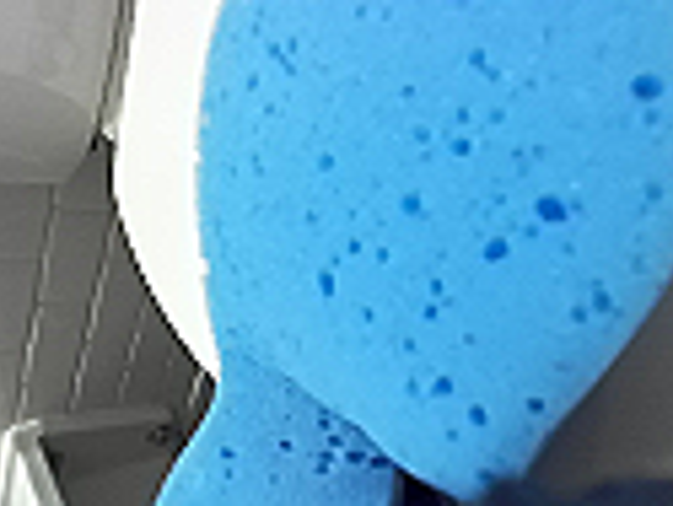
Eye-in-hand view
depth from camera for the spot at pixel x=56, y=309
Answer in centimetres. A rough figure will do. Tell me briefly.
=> I'd say 74 centimeters.
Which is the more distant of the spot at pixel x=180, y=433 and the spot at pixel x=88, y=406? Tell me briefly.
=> The spot at pixel x=180, y=433 is more distant.
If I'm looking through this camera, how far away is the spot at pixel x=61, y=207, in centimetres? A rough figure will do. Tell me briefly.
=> It's roughly 67 centimeters from the lens.
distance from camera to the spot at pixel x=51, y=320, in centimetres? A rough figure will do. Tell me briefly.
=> I'd say 75 centimeters.
